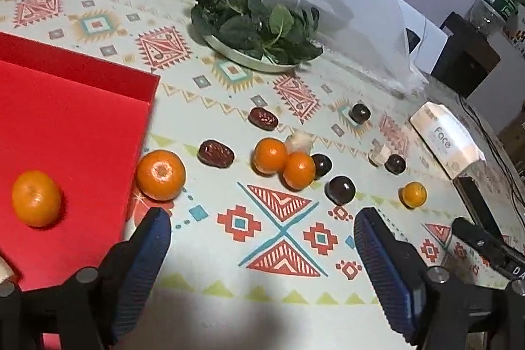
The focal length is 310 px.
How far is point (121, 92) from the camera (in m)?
0.265
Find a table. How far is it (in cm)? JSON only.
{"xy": [215, 317], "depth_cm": 17.9}
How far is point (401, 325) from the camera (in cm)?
6.5
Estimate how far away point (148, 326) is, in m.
0.155
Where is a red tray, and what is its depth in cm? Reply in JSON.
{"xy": [14, 71], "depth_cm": 22.1}
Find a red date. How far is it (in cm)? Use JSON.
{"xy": [216, 154], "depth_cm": 25.8}
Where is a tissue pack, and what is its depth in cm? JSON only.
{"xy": [447, 141], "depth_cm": 46.0}
